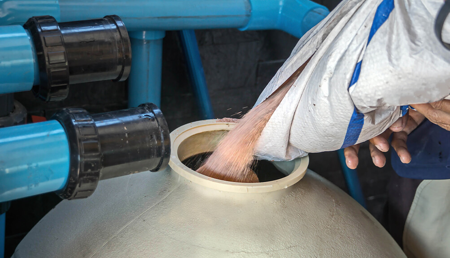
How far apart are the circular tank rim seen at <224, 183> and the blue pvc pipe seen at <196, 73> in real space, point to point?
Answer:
About 49.9 centimeters apart.
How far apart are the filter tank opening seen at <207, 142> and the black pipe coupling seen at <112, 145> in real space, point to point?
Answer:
About 38.3 centimeters apart.
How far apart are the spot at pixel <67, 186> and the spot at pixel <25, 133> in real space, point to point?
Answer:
About 7.8 centimeters apart.
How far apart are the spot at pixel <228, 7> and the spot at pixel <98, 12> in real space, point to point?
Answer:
About 24.9 centimeters apart.
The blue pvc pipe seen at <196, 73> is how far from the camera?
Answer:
132.7 centimeters or so.
